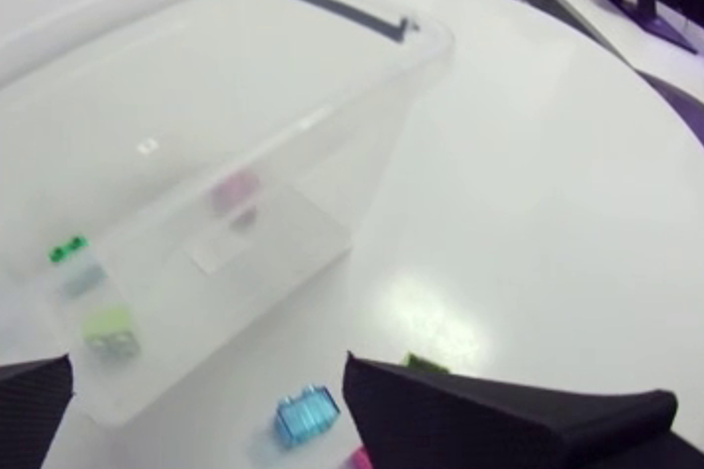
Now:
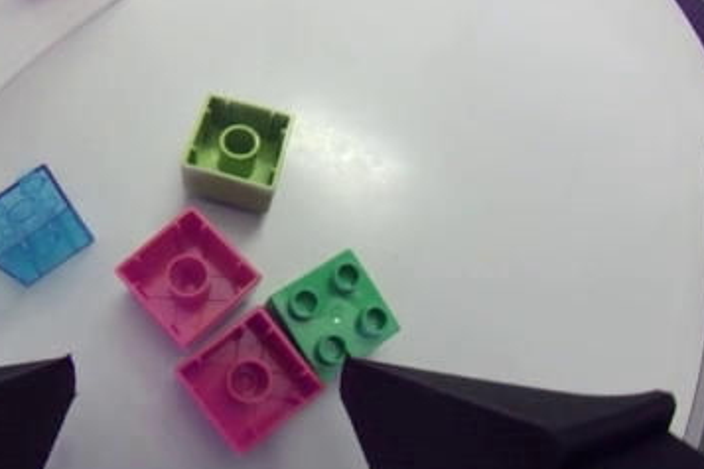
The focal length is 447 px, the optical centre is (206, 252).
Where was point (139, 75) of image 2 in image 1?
[359, 321]
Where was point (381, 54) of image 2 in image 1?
[500, 314]
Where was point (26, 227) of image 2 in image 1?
[313, 421]
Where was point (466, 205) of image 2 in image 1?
hidden
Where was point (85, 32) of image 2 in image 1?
[322, 278]
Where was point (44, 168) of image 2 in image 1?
[325, 390]
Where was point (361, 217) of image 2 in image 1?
hidden
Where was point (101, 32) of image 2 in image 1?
[333, 281]
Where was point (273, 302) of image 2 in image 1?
out of view
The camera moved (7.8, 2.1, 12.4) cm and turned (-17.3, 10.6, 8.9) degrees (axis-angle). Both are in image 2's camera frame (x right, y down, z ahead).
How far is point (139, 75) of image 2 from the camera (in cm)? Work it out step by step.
Same point in image 1: (359, 321)
Lens distortion: too large to triangulate
Estimated depth ~ 18.3 cm
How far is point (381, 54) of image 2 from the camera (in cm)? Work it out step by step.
Same point in image 1: (500, 314)
Lens distortion: too large to triangulate
Estimated depth ~ 18.8 cm
